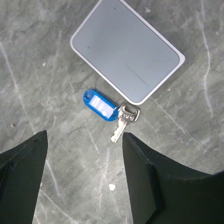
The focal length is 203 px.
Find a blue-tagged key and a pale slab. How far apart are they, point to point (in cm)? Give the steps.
Blue-tagged key: pixel (104, 107), depth ≈ 24.3 cm
Pale slab: pixel (127, 56), depth ≈ 20.7 cm
Gap across the image ≈ 5.6 cm
Depth gap = 24.3 − 20.7 = 3.6 cm
Distance = √(gap across the image² + depth gap²) = √(5.6² + 3.6²) = 6.7 cm
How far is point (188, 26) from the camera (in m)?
0.208
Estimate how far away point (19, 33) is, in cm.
25.2
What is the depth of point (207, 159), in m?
0.234
